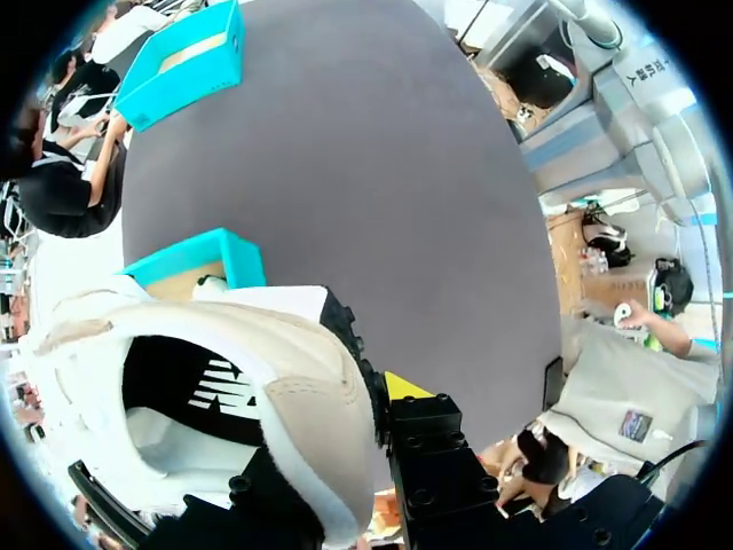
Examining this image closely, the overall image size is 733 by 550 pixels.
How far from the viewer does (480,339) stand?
0.439m

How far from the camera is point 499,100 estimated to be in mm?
1347

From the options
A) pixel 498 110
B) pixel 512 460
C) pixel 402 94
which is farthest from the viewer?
pixel 512 460

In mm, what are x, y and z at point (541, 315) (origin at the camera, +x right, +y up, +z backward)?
(427, -85, -468)

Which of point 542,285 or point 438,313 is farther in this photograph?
point 542,285

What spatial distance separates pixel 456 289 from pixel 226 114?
596mm

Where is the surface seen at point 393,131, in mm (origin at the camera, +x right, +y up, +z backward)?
(58, 297, -414)

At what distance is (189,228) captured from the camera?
35.3cm

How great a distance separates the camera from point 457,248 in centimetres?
43.1

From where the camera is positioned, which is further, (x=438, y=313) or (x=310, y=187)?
(x=438, y=313)

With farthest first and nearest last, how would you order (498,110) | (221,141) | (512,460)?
(512,460) → (498,110) → (221,141)

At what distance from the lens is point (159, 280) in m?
0.337

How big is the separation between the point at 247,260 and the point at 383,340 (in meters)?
0.254

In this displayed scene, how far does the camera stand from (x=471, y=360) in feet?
1.429

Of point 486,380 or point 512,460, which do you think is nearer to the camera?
point 486,380

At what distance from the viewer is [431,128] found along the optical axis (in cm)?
42.7

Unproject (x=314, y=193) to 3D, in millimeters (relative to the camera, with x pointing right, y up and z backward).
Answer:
(-85, 150, -390)

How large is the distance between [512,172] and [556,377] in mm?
552

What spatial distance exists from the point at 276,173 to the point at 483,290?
0.448 metres

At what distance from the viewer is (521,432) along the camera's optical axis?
3.926 feet

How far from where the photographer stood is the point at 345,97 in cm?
39.9

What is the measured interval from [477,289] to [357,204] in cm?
27.6

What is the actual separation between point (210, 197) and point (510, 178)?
2.092 ft
